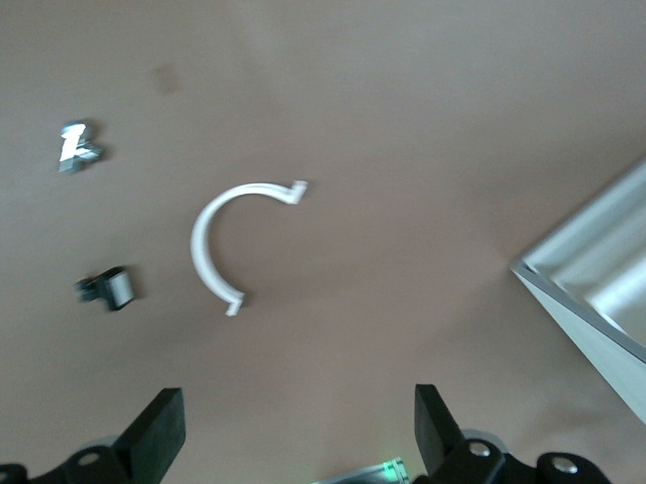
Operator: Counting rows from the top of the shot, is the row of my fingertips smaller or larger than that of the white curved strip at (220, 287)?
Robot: The row number is larger for the fingertips.
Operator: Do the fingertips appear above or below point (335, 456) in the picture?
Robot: The fingertips appear above point (335, 456) in the picture.
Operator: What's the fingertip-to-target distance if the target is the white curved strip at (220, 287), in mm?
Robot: 362 millimetres in a straight line.
